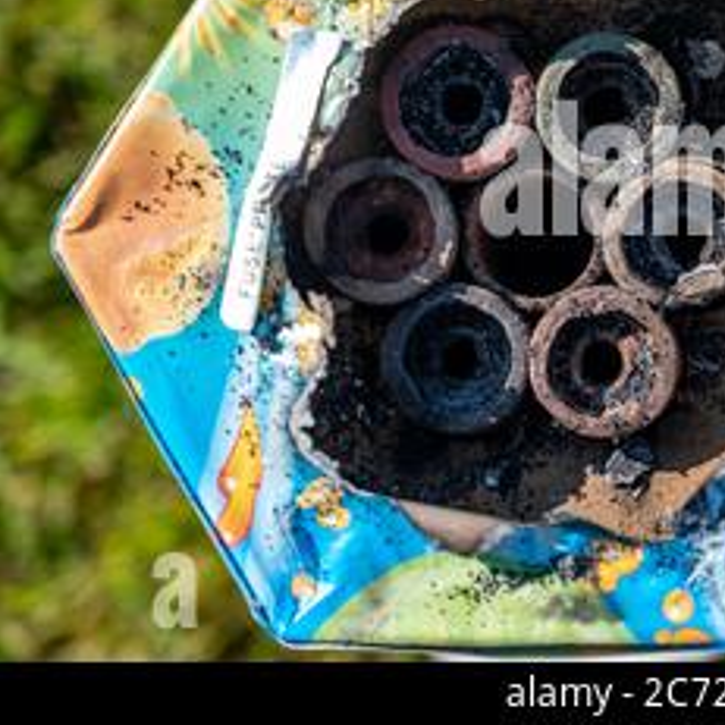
Q: How wide is the burnt cardboard tube at pixel (x=456, y=102), for grasping purposes?
A) 22 mm
B) 12 mm
A: A) 22 mm
Q: how far between the burnt cardboard tube at pixel (x=456, y=102) and the colorful printed packaging at pixel (x=290, y=337)
A) 77 mm
B) 23 mm
C) 42 mm
A: C) 42 mm
Q: Could you estimate how far the burnt cardboard tube at pixel (x=456, y=102) is from the camera?
A) 1021 mm
B) 598 mm
C) 350 mm
A: C) 350 mm
